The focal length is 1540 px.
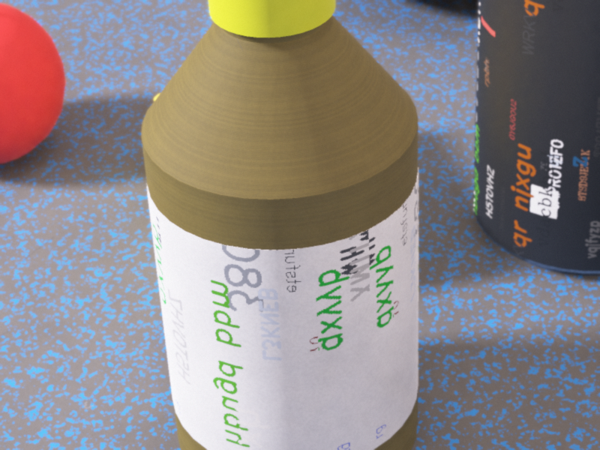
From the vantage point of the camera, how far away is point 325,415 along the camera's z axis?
0.40 metres

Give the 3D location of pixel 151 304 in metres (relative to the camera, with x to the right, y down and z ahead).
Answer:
(-0.047, 0.025, 0.490)

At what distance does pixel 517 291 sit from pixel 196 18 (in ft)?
0.73

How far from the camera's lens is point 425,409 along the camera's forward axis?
445mm

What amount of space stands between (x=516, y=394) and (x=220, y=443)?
3.68 inches

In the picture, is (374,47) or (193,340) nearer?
(193,340)

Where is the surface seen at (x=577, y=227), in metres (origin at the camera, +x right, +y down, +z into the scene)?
(0.086, 0.001, 0.477)

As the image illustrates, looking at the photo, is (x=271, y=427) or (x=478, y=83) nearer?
(x=271, y=427)

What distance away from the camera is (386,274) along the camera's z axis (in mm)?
381

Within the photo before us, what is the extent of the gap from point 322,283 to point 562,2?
12.2 centimetres

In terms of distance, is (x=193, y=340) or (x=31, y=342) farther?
(x=31, y=342)

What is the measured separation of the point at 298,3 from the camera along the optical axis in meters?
0.35

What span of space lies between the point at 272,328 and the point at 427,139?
0.20 meters

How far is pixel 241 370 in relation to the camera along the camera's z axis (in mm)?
388

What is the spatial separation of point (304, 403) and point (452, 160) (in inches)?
7.13

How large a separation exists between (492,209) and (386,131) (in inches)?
5.41

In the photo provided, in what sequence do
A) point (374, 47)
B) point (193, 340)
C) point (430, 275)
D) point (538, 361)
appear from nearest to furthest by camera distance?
point (193, 340) < point (538, 361) < point (430, 275) < point (374, 47)

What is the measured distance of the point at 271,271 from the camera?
367 millimetres

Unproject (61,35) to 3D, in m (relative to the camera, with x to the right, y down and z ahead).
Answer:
(-0.099, -0.079, 0.641)

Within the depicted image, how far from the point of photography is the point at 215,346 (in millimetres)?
387

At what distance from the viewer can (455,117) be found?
0.57 meters

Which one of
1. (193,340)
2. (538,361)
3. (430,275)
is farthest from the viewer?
(430,275)

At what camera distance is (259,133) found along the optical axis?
14.00 inches
